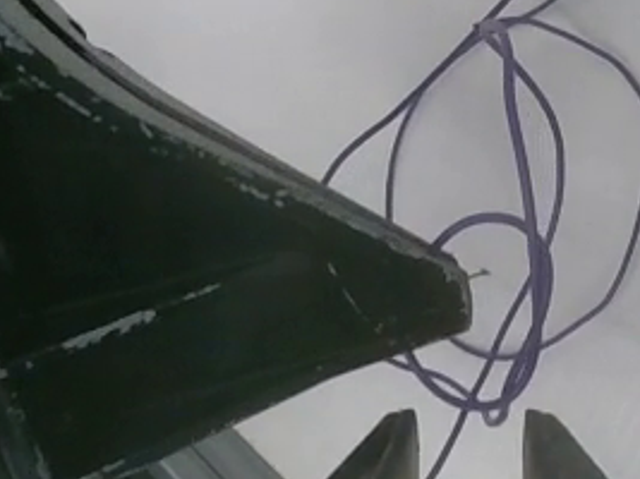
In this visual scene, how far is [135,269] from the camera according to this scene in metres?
0.155

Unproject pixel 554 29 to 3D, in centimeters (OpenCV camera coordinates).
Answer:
(7.6, -6.8, 30.1)

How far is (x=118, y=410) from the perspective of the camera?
156 mm

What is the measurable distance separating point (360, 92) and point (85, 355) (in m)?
0.233

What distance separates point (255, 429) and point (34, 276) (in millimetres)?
249

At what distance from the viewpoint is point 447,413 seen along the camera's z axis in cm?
31.7

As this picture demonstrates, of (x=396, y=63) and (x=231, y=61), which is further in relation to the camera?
(x=231, y=61)

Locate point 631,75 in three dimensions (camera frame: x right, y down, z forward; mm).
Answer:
(95, -51, 281)

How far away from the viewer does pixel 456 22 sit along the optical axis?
33.4cm

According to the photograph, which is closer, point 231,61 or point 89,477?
point 89,477

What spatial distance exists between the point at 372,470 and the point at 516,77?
224mm

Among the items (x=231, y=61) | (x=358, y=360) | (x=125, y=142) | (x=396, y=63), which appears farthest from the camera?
(x=231, y=61)

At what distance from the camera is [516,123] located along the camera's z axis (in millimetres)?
310

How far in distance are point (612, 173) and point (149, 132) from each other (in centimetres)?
17.8

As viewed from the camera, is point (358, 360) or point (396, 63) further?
point (396, 63)

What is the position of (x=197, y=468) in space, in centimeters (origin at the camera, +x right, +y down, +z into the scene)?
(-5.2, 10.0, 41.1)

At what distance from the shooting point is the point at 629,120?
0.918ft

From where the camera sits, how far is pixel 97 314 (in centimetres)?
15.2

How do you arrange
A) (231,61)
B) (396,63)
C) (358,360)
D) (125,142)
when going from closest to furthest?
(125,142)
(358,360)
(396,63)
(231,61)

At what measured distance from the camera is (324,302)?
165mm

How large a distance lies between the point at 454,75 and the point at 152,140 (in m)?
0.204

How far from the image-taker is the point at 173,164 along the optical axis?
15.1 cm

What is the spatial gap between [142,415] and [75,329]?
1.9 cm
